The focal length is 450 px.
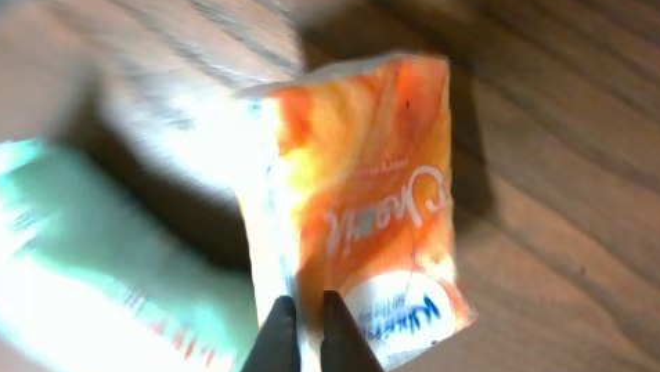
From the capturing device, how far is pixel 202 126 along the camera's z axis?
0.466 feet

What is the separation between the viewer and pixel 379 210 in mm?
105

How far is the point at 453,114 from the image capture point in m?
0.132

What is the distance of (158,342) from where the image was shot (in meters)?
0.130

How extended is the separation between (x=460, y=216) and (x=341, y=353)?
88 millimetres

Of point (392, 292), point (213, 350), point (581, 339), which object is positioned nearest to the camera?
point (392, 292)

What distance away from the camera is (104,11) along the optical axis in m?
0.129

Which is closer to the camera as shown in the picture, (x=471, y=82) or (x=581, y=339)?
(x=471, y=82)

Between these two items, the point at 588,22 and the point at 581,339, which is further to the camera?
the point at 581,339

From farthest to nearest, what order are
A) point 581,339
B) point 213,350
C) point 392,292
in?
point 581,339
point 213,350
point 392,292

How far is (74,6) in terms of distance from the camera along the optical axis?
12.9cm

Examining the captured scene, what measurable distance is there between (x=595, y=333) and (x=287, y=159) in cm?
13.4

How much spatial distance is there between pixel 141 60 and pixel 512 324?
153 millimetres

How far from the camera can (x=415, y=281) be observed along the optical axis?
0.377 feet

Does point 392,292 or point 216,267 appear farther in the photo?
point 216,267

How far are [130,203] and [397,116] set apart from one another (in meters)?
0.100

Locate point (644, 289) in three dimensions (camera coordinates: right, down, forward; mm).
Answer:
(100, 33, 151)

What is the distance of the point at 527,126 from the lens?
0.132m

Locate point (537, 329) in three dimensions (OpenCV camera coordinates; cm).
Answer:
(7.1, 5.0, 16.2)

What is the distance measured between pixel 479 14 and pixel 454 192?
0.173 feet

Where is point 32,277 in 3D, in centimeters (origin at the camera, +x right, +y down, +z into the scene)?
(-8.9, 2.7, 12.8)

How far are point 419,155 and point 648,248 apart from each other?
3.39 inches

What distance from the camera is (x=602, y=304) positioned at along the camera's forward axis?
155mm
